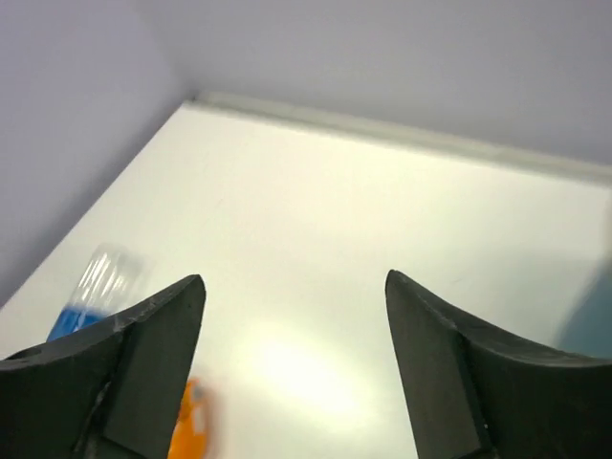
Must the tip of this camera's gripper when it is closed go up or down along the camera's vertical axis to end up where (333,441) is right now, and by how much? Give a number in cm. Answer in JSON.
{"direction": "down", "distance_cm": 20.0}

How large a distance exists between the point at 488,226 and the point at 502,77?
187mm

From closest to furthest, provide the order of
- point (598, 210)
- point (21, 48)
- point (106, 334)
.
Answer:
point (106, 334) → point (598, 210) → point (21, 48)

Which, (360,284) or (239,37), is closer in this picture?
(360,284)

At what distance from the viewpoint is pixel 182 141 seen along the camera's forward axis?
2.417 feet

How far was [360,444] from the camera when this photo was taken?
386 mm

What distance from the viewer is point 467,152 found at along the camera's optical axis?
1.843ft

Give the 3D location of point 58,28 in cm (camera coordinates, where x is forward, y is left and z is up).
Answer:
(60.9, 40.6, 33.3)

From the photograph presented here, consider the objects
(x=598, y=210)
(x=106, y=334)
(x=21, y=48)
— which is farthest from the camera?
(x=21, y=48)

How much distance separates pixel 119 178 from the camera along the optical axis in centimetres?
72.3

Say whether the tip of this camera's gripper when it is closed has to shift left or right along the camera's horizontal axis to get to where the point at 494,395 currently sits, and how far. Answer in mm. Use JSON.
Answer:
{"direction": "right", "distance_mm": 37}

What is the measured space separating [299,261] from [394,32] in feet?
1.077

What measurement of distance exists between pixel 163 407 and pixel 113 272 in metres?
0.553

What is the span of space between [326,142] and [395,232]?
214 mm

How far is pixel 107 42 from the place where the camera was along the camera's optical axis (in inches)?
26.68

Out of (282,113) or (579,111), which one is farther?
(282,113)

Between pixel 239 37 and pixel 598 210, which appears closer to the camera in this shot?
pixel 598 210

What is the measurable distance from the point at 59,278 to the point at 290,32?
544 mm

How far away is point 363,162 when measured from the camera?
591 millimetres

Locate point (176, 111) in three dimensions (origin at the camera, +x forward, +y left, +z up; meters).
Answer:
(0.799, 0.279, 0.257)

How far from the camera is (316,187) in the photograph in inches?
23.05

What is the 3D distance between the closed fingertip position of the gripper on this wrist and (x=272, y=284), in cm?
37.1

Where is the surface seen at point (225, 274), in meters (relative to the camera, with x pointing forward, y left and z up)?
(0.540, 0.118, -0.061)

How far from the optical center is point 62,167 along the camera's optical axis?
0.678 m

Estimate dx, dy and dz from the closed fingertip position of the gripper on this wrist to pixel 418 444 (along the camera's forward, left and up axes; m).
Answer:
(-0.040, -0.037, -0.042)

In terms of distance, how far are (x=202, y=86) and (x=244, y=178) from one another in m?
0.305

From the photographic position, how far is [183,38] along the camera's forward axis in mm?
708
